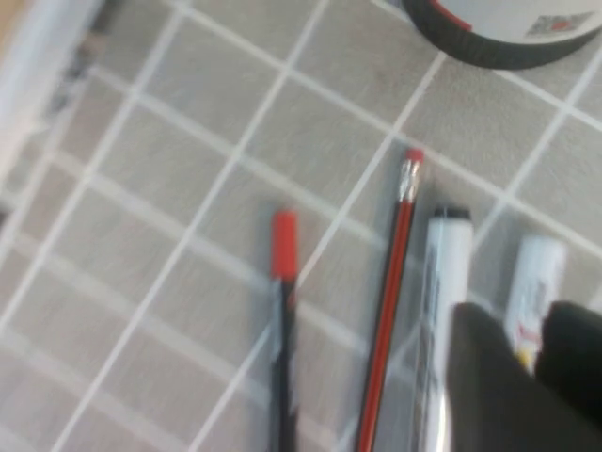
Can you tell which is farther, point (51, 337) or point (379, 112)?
point (51, 337)

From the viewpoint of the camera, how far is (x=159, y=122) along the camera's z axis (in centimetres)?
23.3

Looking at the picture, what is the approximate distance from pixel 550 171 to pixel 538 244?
30mm

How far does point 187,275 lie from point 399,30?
0.128 metres

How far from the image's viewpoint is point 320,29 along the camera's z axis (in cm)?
22.3

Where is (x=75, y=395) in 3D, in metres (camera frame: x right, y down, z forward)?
(-0.092, 0.069, 0.242)

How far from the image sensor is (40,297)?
0.242m

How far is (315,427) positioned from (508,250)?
10.3 cm

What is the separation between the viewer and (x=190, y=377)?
235 millimetres

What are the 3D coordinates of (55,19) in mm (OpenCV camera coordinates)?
(-89, -80, 215)

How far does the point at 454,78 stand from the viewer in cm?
21.7

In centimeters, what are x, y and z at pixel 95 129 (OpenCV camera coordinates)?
(-8.2, -4.3, 23.7)

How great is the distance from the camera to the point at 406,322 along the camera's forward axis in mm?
223

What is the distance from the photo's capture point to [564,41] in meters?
0.190

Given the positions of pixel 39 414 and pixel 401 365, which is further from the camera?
pixel 39 414

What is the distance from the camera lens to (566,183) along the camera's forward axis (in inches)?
8.46

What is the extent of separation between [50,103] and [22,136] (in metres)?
0.018

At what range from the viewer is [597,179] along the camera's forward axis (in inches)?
8.40

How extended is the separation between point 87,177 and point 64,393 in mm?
92

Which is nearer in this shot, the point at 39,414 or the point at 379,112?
the point at 379,112

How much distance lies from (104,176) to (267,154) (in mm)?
69
